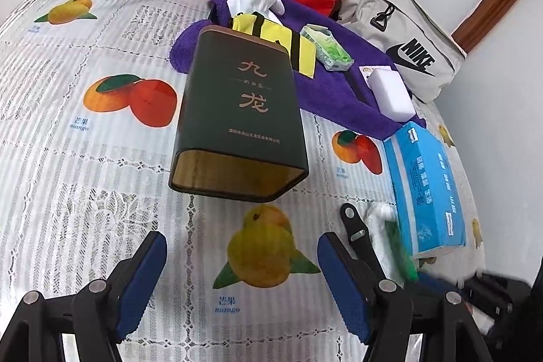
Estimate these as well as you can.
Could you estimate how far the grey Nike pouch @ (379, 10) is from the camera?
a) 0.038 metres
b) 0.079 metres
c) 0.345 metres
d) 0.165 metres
c) 0.345 metres
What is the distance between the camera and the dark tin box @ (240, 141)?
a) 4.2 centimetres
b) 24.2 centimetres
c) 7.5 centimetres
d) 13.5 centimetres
d) 13.5 centimetres
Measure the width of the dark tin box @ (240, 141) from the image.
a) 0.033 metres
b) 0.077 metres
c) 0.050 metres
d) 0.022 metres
b) 0.077 metres
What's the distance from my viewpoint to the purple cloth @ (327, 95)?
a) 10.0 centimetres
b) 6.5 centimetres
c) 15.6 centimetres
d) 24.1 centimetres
d) 24.1 centimetres
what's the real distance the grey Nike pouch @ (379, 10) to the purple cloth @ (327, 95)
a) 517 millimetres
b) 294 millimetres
b) 294 millimetres
